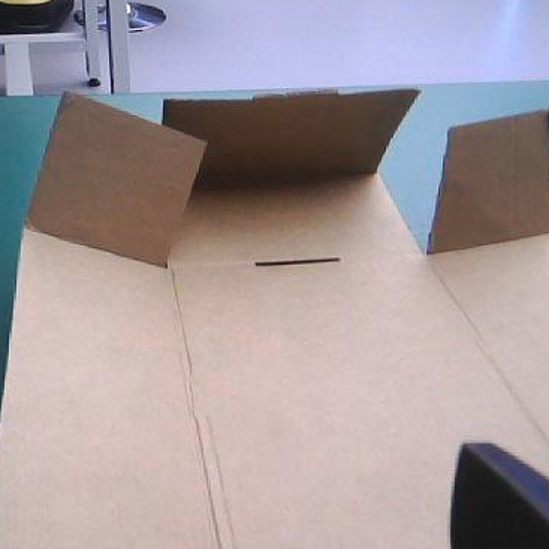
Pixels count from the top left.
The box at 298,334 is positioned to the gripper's right.
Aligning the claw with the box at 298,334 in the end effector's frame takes 0.060 m right and 0.101 m down.
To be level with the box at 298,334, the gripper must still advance 0.316 m.
